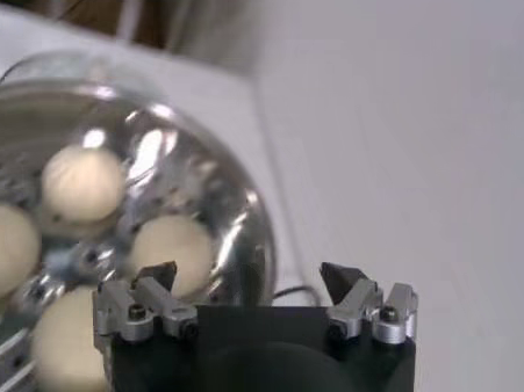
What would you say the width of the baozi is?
0.072 m
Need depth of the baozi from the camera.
0.337 m
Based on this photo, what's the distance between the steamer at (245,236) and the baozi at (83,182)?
0.154 m
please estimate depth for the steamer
0.351 m
